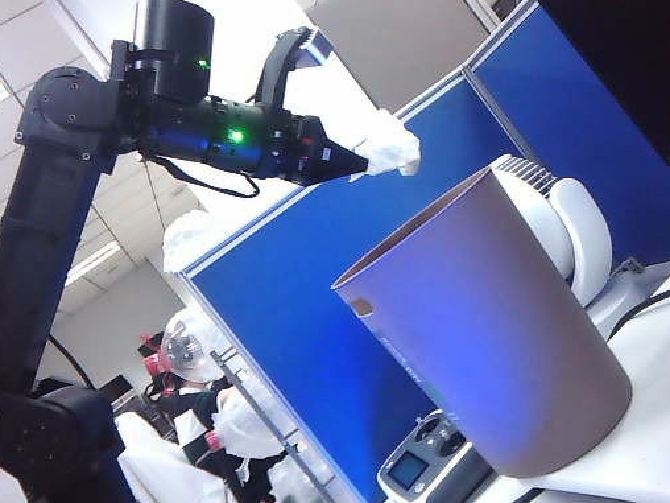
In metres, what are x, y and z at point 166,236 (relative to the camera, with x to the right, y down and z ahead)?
(-0.592, -0.050, 2.148)

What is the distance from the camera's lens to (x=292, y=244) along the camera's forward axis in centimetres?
90.5

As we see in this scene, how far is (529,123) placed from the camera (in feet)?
3.26

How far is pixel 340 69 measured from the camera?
2.18 meters

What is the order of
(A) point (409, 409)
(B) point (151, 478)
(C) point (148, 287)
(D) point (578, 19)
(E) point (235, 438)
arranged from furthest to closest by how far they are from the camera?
1. (C) point (148, 287)
2. (B) point (151, 478)
3. (E) point (235, 438)
4. (A) point (409, 409)
5. (D) point (578, 19)

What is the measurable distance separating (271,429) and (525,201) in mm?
1250

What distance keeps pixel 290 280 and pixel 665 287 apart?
49.9 centimetres

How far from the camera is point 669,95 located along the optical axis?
1.915 ft

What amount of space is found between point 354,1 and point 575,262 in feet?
5.90

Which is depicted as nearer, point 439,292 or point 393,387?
point 439,292

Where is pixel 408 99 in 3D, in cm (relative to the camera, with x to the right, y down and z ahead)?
(27.7, -57.2, 227.5)

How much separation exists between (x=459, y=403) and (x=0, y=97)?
3333 mm

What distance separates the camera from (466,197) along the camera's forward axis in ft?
1.68

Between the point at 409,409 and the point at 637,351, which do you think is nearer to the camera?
the point at 637,351

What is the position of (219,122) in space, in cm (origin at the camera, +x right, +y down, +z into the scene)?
(-9.0, -10.1, 47.8)

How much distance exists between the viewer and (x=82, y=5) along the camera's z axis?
2167 mm

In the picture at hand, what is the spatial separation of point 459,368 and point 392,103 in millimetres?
1855

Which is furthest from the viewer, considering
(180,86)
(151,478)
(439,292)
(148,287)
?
(148,287)

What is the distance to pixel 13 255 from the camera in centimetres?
46.1

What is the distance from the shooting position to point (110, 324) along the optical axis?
5.28 meters

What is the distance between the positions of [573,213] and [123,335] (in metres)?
5.05

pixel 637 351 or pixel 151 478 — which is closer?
pixel 637 351

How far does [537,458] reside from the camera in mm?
539
